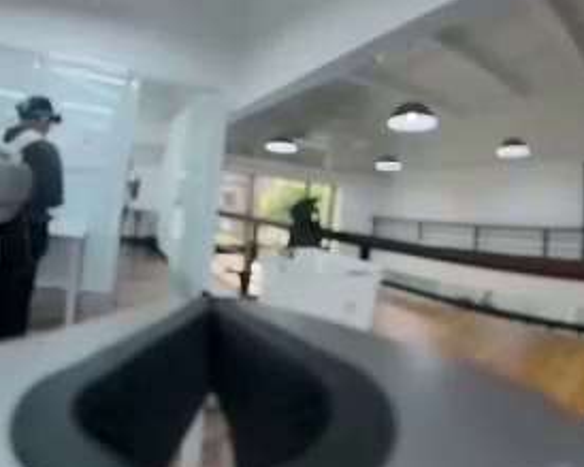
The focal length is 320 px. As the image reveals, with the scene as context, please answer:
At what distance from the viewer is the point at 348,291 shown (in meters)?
0.962

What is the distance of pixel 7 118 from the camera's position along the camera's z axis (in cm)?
219.8

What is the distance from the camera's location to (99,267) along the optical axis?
2.956m

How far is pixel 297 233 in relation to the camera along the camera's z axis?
7.114 feet

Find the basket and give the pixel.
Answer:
[322,286]
